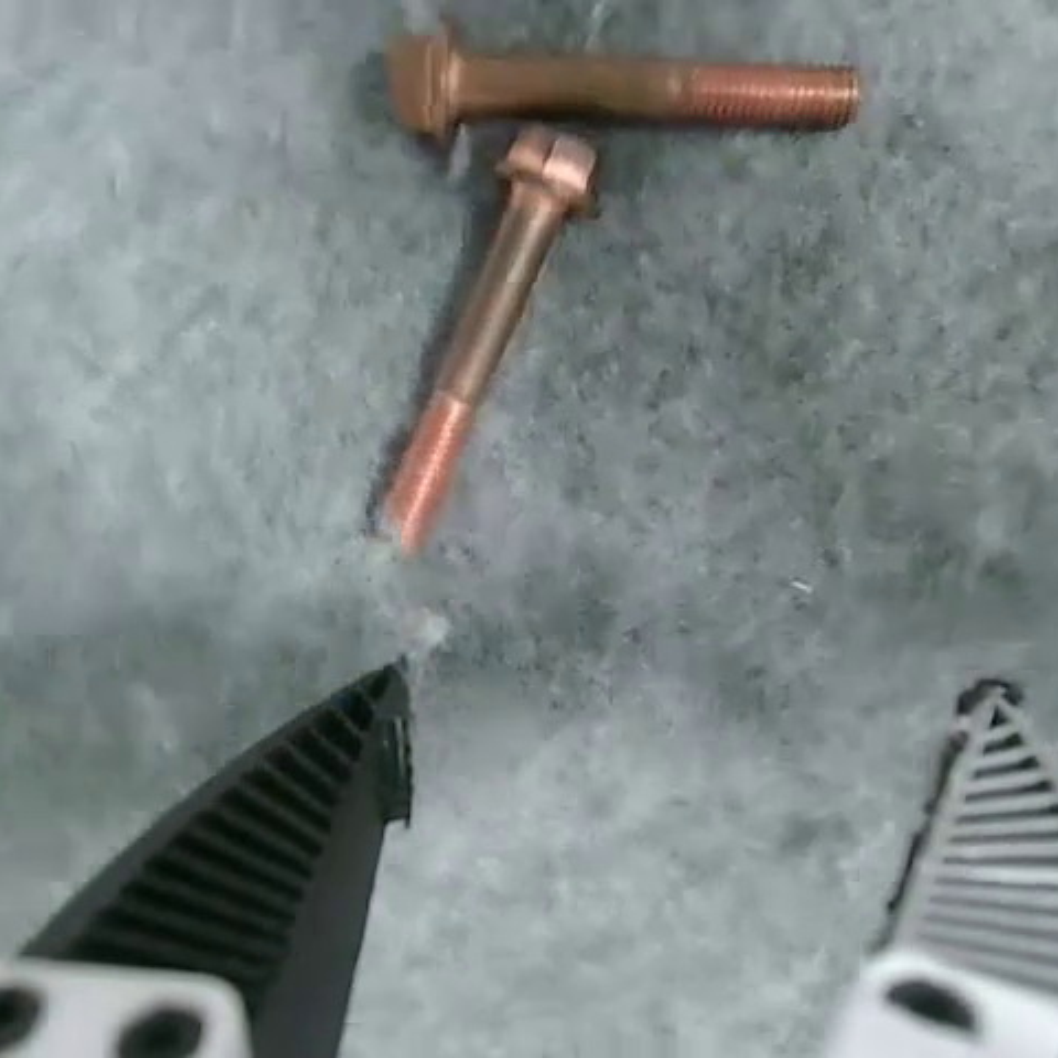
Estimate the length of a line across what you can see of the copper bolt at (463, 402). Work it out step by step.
Physical size ≈ 7.5 cm
Edge pixels: (411, 552), (559, 134)
Apparent size = √((559 - 411)² + (552 - 134)²) = 443 px
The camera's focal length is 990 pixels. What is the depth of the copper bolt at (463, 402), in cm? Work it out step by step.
Depth = focal length · physical size / apparent size = 990 · 7.5 / 443 = 16.8 cm
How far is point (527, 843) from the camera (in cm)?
18.8
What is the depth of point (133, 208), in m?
0.19
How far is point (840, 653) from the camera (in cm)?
17.3
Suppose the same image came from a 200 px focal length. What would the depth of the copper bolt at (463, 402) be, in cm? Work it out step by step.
Depth = focal length · physical size / apparent size = 200 · 7.5 / 443 = 3.4 cm
